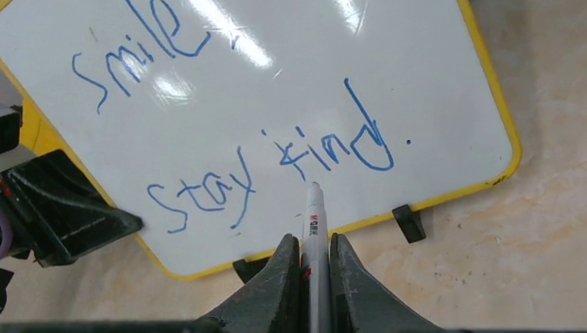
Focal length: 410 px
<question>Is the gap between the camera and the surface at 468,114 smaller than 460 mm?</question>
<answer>Yes</answer>
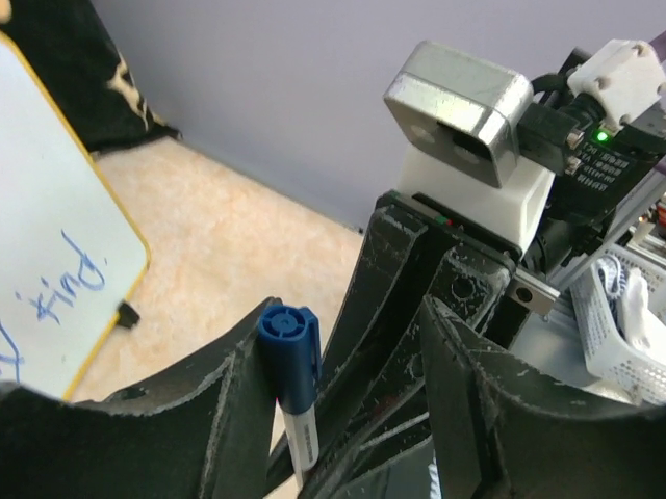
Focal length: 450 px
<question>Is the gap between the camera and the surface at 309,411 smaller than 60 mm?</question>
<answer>No</answer>
